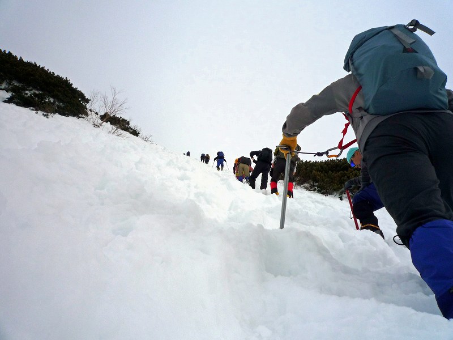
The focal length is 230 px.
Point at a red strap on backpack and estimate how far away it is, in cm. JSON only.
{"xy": [347, 125], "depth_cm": 114.7}
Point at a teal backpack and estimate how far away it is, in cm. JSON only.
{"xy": [396, 69], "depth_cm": 81.2}
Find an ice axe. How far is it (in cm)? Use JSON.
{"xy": [286, 184], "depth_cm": 146.2}
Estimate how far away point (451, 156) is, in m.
0.802
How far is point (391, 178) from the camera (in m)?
0.767
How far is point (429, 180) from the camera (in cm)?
73.0
